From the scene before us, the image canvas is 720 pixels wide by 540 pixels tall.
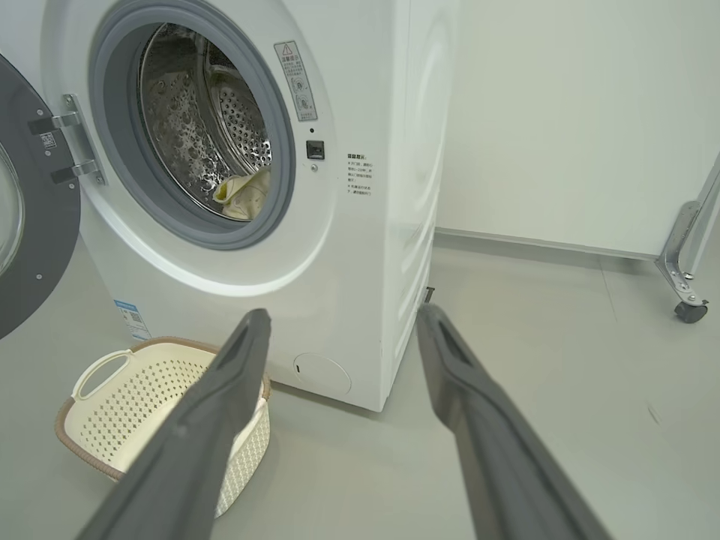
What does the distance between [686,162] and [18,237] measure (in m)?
1.326

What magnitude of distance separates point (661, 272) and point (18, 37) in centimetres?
147.1

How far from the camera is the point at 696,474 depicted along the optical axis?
57.8 cm

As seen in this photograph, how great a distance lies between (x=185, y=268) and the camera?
2.086 ft

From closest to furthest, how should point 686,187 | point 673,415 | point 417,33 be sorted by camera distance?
1. point 417,33
2. point 673,415
3. point 686,187

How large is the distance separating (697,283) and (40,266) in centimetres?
146.2

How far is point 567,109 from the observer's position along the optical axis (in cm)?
89.0

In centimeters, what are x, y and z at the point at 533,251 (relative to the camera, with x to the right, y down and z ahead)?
(53.1, -5.7, 116.1)

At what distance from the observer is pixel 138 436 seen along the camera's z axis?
627 millimetres

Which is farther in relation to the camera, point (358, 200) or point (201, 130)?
point (201, 130)

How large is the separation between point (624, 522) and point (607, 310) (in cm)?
53.0

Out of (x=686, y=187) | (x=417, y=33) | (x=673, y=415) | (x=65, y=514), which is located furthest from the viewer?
(x=686, y=187)

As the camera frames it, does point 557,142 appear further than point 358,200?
Yes

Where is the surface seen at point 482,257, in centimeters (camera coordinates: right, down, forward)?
(37.0, -3.9, 114.3)

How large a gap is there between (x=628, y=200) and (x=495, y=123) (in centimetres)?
39.3

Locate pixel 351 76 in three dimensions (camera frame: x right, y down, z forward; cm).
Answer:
(-0.8, -19.1, 36.3)

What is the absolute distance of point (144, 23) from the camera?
0.418 metres

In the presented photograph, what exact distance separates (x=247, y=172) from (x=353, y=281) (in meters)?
0.410

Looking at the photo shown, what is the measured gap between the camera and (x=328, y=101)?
39.7 centimetres

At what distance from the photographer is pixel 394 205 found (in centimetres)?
44.4

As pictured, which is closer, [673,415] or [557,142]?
[673,415]

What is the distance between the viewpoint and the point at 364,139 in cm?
39.2

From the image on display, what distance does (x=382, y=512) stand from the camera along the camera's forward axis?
0.536 meters
